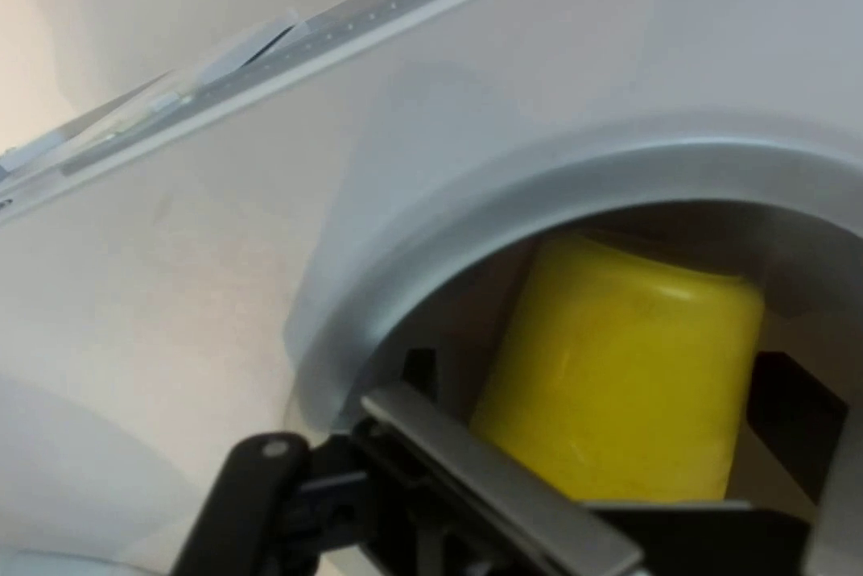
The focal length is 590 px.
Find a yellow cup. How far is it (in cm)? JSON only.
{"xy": [626, 359], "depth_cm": 12.7}
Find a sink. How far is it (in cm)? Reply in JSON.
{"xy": [691, 168], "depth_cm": 9.9}
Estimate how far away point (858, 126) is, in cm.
9.9
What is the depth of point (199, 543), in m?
0.08
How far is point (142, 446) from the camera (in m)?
0.13
